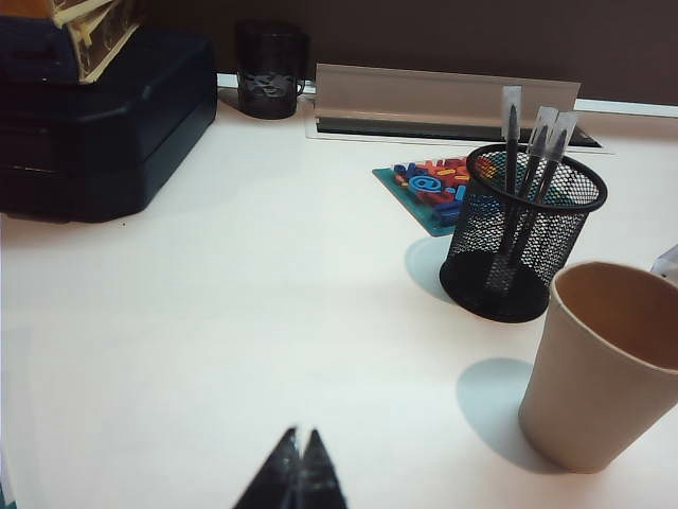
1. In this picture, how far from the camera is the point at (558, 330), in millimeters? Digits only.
223
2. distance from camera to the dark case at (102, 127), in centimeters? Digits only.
35.3
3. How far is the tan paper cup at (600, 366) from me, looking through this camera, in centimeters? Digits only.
20.8
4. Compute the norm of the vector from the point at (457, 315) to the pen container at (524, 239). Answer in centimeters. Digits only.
7.5
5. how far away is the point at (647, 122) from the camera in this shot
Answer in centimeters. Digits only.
73.9
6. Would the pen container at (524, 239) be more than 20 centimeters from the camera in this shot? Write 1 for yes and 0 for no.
1
